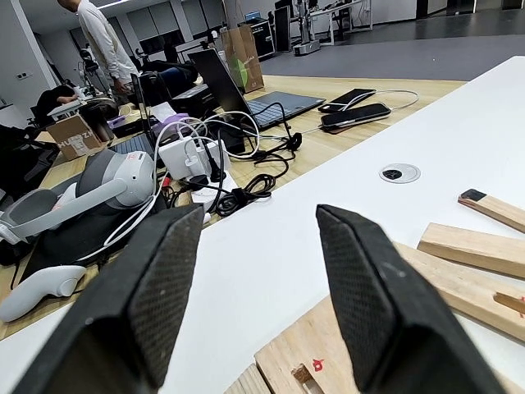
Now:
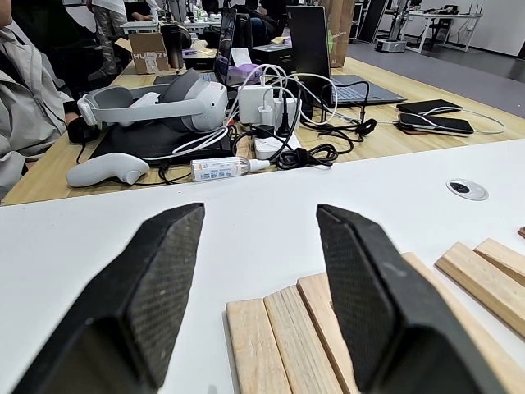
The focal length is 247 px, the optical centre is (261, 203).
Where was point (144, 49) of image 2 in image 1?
[67, 135]
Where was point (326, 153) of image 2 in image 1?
[263, 182]
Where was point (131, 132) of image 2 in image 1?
[64, 232]
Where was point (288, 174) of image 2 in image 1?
[232, 218]
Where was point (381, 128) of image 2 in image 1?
[309, 136]
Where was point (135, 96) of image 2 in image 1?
[59, 193]
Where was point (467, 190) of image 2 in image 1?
[400, 174]
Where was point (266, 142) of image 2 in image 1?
[202, 193]
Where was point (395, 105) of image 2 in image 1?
[317, 109]
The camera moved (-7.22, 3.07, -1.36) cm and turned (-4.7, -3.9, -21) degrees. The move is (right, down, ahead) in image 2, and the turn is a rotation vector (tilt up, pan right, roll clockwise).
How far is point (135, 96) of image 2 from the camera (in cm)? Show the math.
Match in image 1: (59, 193)
Lens distortion: small
With the camera's turn undone = (59, 193) rotated by (4.7, 3.9, 21) degrees = (102, 107)
Disparity in x = 102 − 135 = -33 px
Pixels from centre = 102 − 261 = -159 px
Depth = (focal length × move right − pixels from centre × move ahead) / disparity = (247 × (-7.22) − (-159) × (-1.36)) / (-33) = (-1783.34 − 216.24) / (-33) = -1999.58 / (-33) = 60.6 cm
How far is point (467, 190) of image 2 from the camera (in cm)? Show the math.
Match in image 1: (400, 174)
Lens distortion: small
With the camera's turn undone = (400, 174) rotated by (4.7, 3.9, 21) degrees = (428, 210)
Disparity in x = 428 − 467 = -39 px
Pixels from centre = 428 − 261 = 167 px
Depth = (focal length × move right − pixels from centre × move ahead) / disparity = (247 × (-7.22) − 167 × (-1.36)) / (-39) = (-1783.34 − (-227.12)) / (-39) = -1556.22 / (-39) = 39.9 cm
